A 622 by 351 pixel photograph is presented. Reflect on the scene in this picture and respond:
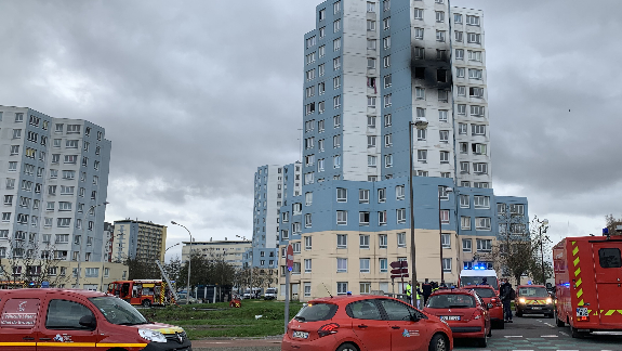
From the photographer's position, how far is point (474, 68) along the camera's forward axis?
69.7m

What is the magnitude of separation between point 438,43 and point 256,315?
151 ft

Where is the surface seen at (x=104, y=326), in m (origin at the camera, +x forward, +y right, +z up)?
(9.53, -3.57, -2.61)

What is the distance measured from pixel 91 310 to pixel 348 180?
2090 inches

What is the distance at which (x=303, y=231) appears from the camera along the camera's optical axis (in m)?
62.3

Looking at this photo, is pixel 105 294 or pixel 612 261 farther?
pixel 612 261

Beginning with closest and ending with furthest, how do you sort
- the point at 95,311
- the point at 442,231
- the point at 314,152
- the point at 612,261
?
1. the point at 95,311
2. the point at 612,261
3. the point at 442,231
4. the point at 314,152

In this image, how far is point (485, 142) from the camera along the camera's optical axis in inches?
2660

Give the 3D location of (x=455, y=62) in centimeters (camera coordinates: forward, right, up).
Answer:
(6918, 1853, 1444)

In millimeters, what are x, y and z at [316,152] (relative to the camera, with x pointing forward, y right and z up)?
(67345, 696, 2877)

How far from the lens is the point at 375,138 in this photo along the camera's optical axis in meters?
64.4

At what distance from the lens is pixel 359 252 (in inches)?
2342

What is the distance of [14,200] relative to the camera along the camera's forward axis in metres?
77.2

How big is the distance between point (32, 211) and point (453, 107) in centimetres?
6038

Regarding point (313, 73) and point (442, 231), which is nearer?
point (442, 231)

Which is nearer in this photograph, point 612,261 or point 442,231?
point 612,261

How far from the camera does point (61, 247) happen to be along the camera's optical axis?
8003 centimetres

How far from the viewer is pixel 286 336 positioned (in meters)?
11.1

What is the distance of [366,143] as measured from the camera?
64.0 meters

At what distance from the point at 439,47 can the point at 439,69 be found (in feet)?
9.28

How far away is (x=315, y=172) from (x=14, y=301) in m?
57.4

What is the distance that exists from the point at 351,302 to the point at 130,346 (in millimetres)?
4206

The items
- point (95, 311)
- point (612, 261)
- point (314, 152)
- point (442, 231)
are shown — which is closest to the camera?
point (95, 311)
